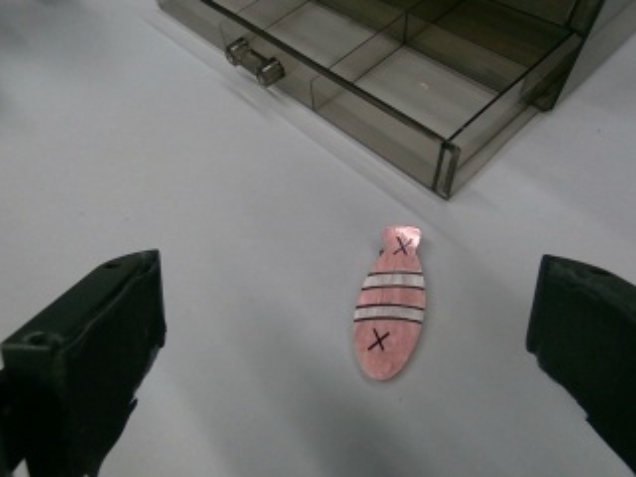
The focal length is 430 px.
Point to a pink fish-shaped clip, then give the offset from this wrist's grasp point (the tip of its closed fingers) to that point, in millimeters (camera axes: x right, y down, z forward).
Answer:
(392,303), offset (22, 14, 40)

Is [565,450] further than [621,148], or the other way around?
[621,148]

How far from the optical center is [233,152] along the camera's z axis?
0.20 meters

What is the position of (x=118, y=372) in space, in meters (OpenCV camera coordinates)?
(-0.034, 0.023, 0.071)

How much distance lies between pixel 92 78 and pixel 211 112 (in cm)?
8.4

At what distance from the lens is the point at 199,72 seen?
0.23 metres

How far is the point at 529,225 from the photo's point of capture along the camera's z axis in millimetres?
168

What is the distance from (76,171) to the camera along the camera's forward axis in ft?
0.66

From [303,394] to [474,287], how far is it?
71mm

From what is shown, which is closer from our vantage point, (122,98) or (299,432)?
(299,432)

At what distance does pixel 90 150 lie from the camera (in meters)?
0.21

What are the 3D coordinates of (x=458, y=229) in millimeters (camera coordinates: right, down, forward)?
(54, -3, 169)

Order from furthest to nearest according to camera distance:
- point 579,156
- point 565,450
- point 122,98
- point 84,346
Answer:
point 122,98
point 579,156
point 565,450
point 84,346

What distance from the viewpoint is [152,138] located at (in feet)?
0.69

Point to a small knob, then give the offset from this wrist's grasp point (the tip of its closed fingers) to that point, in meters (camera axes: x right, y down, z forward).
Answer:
(253, 62), offset (-0.036, -0.094, 0.096)

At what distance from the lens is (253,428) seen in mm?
136

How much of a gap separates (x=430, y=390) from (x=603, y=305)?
75 millimetres

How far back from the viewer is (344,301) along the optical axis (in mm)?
157

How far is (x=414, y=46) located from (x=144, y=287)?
201 millimetres
